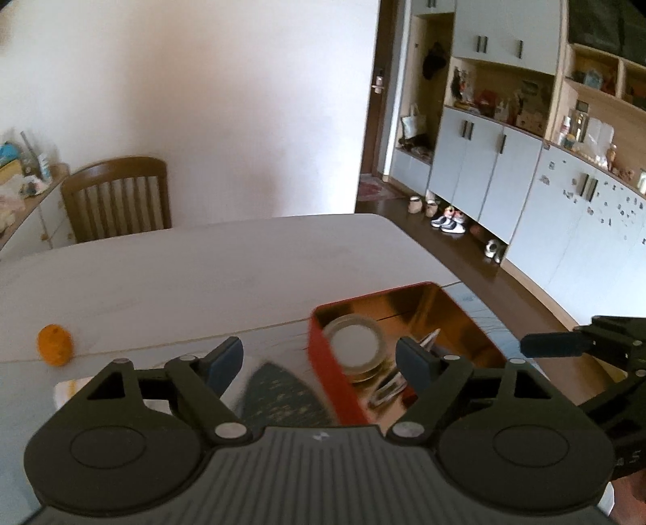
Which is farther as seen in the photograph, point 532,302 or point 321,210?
point 532,302

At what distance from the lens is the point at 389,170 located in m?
3.028

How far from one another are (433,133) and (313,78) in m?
2.047

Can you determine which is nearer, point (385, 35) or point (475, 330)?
point (475, 330)

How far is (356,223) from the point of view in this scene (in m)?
0.634

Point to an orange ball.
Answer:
[55,344]

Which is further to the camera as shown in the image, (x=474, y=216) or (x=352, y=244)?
(x=474, y=216)

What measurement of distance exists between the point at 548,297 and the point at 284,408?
2013mm

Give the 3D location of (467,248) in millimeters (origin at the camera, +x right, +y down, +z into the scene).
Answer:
(1144, -166, 2153)

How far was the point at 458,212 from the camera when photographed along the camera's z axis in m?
2.340

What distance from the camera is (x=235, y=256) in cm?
49.9

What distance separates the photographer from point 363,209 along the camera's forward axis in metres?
2.490

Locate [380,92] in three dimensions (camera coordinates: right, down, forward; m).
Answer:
(0.617, -1.796, 2.657)

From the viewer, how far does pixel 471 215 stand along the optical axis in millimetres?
2143

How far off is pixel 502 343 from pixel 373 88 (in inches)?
116.51

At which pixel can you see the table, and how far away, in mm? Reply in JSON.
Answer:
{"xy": [210, 259], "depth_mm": 487}

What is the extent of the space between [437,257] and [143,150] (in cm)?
187.1

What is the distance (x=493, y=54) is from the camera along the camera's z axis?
1487mm

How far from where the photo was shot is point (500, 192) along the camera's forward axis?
1830 mm
